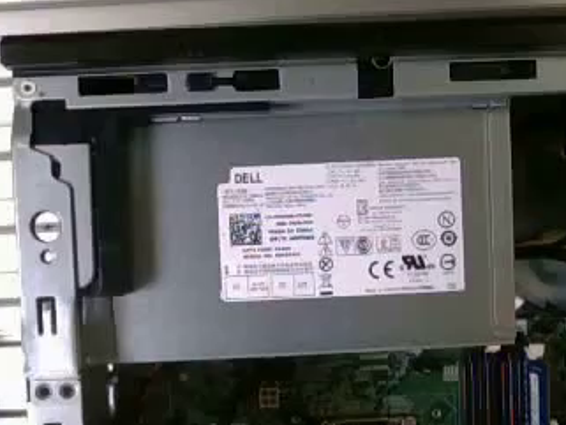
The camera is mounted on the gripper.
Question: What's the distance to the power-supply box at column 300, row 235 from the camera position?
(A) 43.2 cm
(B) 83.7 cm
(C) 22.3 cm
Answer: C

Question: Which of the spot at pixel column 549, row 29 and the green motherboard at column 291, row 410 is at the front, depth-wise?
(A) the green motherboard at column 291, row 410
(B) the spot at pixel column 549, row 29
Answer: B

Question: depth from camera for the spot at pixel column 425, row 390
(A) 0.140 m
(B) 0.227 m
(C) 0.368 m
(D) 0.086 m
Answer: C

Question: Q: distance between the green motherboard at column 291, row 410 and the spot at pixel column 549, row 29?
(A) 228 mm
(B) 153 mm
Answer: A

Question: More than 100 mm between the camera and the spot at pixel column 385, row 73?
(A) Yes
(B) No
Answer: A

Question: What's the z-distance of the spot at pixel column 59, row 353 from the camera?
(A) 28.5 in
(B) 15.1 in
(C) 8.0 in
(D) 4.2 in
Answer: C

